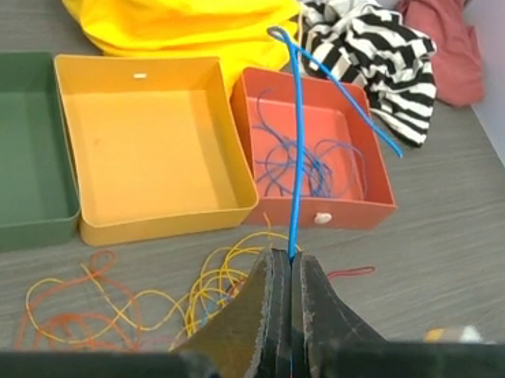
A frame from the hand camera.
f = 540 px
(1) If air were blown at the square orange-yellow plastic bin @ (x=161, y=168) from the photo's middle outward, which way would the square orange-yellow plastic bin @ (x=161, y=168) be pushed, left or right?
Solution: left
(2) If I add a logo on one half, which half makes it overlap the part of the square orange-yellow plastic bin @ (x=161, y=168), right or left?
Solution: left
